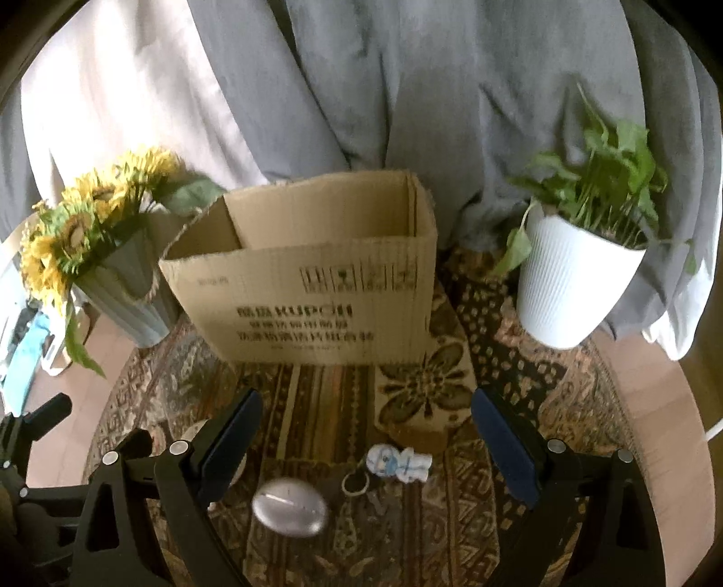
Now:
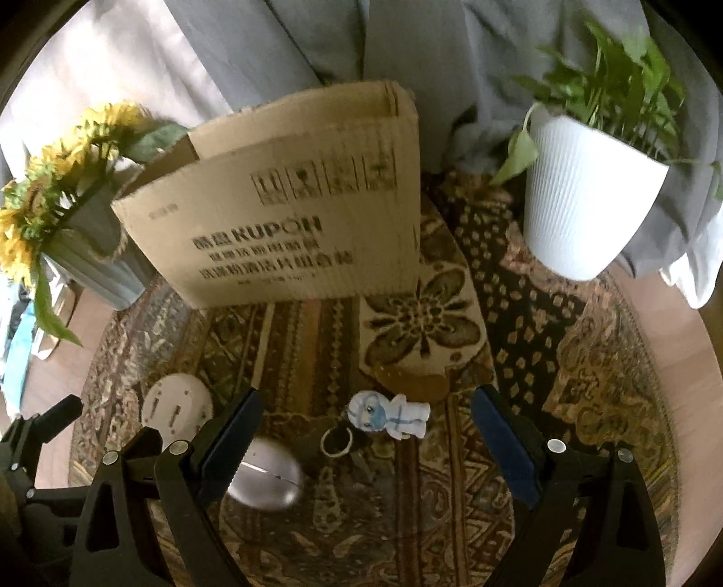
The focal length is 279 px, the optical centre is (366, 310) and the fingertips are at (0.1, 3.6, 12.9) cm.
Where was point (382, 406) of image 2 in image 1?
[394, 456]
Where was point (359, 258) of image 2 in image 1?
[379, 337]
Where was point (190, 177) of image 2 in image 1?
[244, 259]
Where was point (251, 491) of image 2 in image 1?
[278, 520]
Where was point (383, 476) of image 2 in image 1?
[392, 510]
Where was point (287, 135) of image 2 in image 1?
[334, 242]
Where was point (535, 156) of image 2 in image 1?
[528, 251]
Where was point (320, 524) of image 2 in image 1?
[339, 549]
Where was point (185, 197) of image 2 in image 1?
[236, 274]
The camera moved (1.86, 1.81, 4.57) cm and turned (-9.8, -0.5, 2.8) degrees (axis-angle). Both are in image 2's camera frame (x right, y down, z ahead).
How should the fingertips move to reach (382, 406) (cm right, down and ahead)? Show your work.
Same point in image 1: (394, 456)
Lens distortion: too large to triangulate
Depth by eye ≈ 16.0 cm
Right of the camera ≈ 1.0 cm
Down from the camera ≈ 5.8 cm
From the fingertips = (right, down, depth) - fingertips = (1.0, 5.8, 16.0) - (0.1, 3.6, 12.9) = (0.9, 2.2, 3.1) cm
If I closed now, would that point be between the fingertips? no
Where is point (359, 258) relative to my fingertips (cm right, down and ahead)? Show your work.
Same point in image 1: (379, 337)
Lens distortion: small
Without the rotation = (379, 337) rotated by (9.8, 0.5, -2.8) degrees = (382, 288)
Shift in y = 288 - 258 = 30 px
Pixels from centre = 288 - 310 = -22 px
Depth = (focal length · move down - pixels from centre · move ahead) / shift = (279 · 1.81 - (-22) · 4.57) / 30 = (504.99 - (-100.54)) / 30 = 605.53 / 30 = 20.2 cm
Right of the camera = (x - centre x) · depth / focal length = (359 - 366) · 20.2 / 279 = -0.5 cm
Down from the camera = (y - centre y) · depth / focal length = (258 - 310) · 20.2 / 279 = -3.8 cm
From the fingertips = (right, down, depth) - fingertips = (-0.5, -3.8, 20.2) - (0.1, 3.6, 12.9) = (-0.6, -7.4, 7.3) cm
If I closed now, would that point be between the fingertips? no
